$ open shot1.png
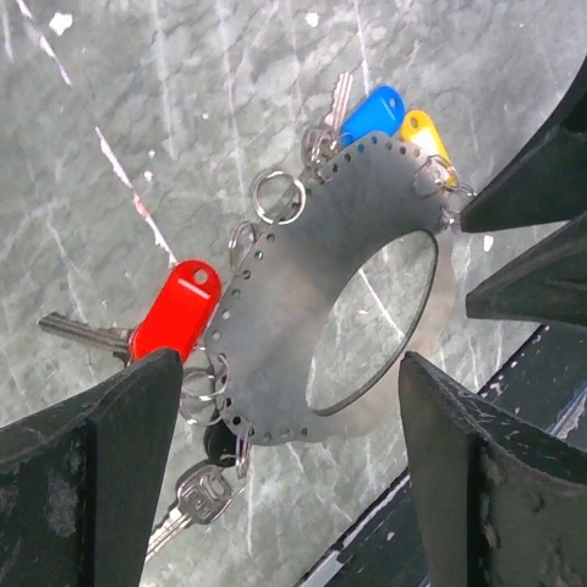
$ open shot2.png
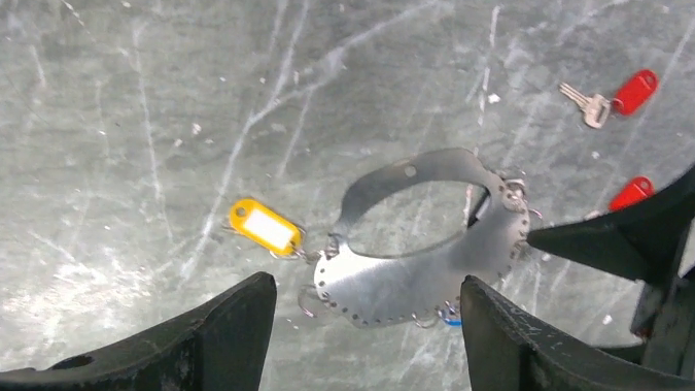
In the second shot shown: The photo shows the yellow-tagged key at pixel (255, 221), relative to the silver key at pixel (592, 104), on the left.
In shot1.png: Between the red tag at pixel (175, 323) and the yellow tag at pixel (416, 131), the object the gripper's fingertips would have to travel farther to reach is the yellow tag.
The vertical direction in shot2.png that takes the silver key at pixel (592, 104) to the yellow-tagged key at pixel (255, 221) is down.
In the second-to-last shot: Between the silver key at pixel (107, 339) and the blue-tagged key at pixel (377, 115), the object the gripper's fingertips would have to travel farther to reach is the blue-tagged key.
